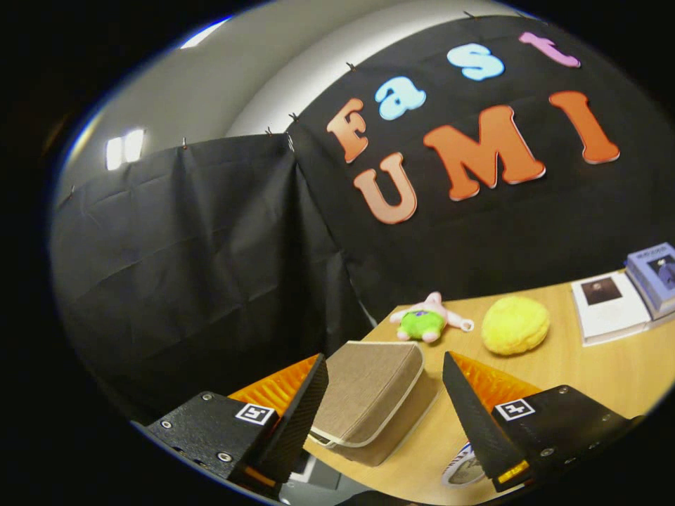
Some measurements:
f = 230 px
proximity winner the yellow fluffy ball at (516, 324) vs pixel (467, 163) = yellow fluffy ball at (516, 324)
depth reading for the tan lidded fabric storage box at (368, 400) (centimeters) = 26.7
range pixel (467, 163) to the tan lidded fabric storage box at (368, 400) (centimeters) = 83.3
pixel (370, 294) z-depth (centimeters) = 125.2
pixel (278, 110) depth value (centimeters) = 159.9
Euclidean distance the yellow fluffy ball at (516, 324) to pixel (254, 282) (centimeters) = 99.2
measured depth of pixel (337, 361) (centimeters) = 40.8
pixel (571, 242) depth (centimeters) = 44.0
